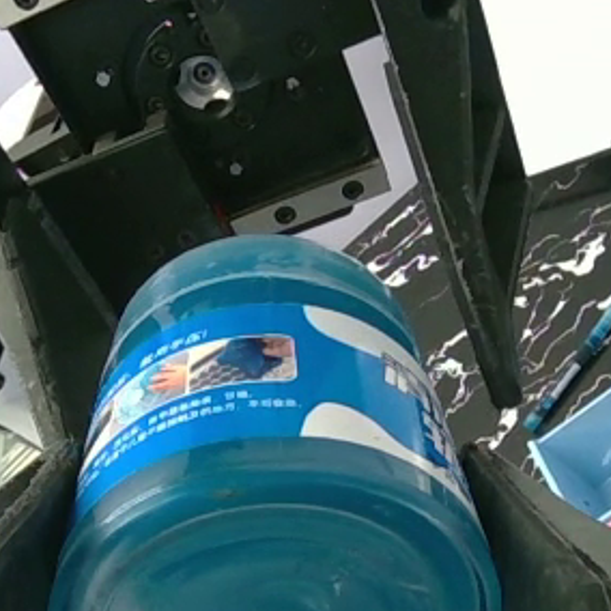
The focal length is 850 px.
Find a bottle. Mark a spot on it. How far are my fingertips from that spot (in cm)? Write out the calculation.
Where the fingertips would meet: pixel (280, 457), depth ≈ 14.9 cm
Bottle: pixel (272, 510), depth ≈ 10.3 cm
Forward = object depth − fingertip depth = 10.3 − 14.9 = -4.6 cm
Right of the fingertips ≈ 0.0 cm
Down from the fingertips ≈ 0.1 cm
Total distance = √(forward² + right² + down²) = √((-4.6)² + 0.0² + 0.1²) = 4.6 cm
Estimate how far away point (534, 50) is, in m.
0.691
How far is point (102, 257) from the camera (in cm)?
23.1
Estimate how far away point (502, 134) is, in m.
0.207
